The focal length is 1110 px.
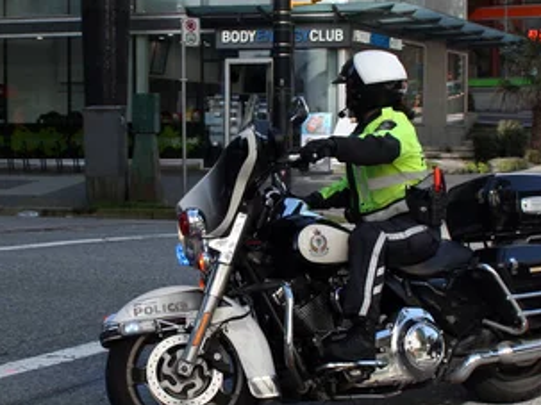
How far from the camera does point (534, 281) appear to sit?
5.59m

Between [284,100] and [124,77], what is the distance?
7135mm

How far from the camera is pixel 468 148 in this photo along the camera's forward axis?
3047 centimetres

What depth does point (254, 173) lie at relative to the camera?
4.98m

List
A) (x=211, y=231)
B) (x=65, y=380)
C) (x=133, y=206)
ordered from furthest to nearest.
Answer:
(x=133, y=206) → (x=65, y=380) → (x=211, y=231)

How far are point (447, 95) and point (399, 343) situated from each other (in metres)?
27.2

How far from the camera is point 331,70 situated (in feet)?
84.0

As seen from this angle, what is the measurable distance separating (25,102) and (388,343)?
24436 mm

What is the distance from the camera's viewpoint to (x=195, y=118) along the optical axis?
88.6ft

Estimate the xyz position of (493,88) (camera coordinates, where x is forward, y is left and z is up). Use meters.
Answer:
(40.77, -8.25, 4.23)

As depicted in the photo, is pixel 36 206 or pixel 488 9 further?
pixel 488 9

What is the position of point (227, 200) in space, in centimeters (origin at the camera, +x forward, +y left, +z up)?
(500, 19, 1)

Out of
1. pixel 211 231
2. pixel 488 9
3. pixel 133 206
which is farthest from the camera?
pixel 488 9

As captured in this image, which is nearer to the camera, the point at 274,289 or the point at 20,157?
the point at 274,289

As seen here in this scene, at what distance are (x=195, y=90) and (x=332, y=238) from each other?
2191cm

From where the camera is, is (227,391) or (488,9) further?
(488,9)

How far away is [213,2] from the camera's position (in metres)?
26.7

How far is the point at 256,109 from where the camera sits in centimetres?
2566

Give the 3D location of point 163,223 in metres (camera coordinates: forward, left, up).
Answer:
(17.44, 1.68, -0.34)

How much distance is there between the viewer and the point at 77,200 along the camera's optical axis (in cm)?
2066

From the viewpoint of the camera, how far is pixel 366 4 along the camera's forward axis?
24446mm

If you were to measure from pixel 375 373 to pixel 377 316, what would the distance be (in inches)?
11.0

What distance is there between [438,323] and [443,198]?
24.6 inches
